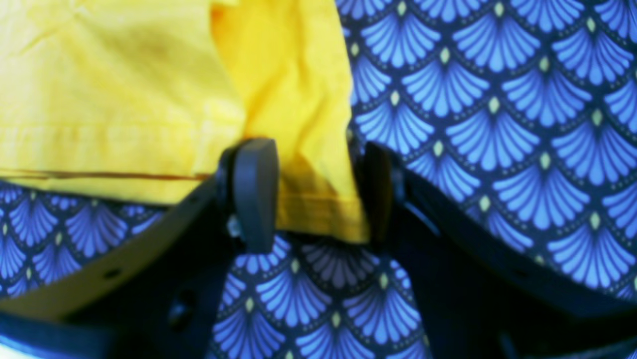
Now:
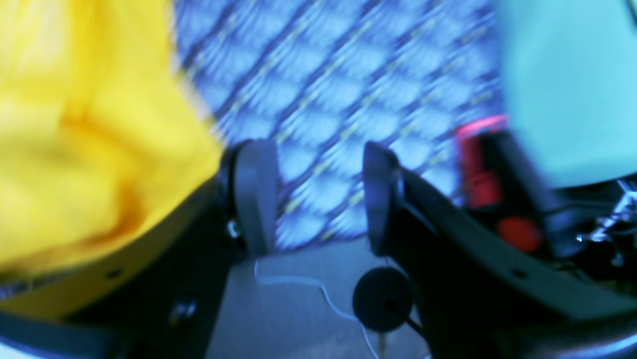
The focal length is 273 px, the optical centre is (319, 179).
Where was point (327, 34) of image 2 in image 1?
out of view
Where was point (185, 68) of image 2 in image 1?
out of view
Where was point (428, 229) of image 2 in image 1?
on the gripper
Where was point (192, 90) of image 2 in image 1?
out of view
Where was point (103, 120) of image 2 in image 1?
out of view
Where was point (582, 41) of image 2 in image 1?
out of view
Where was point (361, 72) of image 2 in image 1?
out of view
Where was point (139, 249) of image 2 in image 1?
on the gripper
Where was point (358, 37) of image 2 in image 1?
out of view
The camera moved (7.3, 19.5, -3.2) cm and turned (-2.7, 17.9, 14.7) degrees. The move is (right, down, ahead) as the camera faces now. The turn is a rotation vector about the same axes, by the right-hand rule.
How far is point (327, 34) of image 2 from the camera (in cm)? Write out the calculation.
Match in image 1: out of view, so can't triangulate
Estimated depth ≈ 16.3 cm
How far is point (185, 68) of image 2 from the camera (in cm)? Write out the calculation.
Match in image 1: out of view, so can't triangulate
Estimated depth ≈ 14.9 cm
